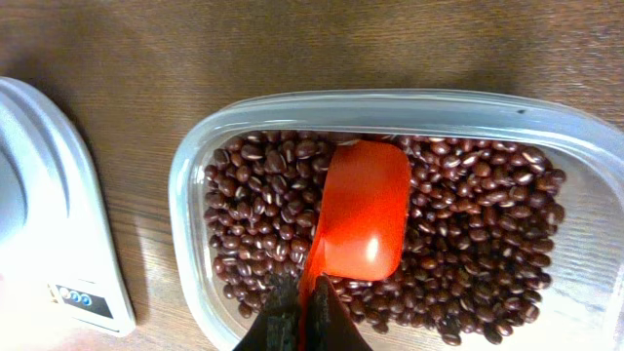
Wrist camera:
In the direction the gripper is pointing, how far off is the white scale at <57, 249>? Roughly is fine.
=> Approximately 13 cm.
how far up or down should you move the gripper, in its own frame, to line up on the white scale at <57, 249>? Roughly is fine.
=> 9 cm down.
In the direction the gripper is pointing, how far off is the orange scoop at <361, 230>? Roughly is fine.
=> Approximately 2 cm.
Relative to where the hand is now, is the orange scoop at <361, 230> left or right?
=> Right.
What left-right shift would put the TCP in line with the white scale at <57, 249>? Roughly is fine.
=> 21 cm to the left.
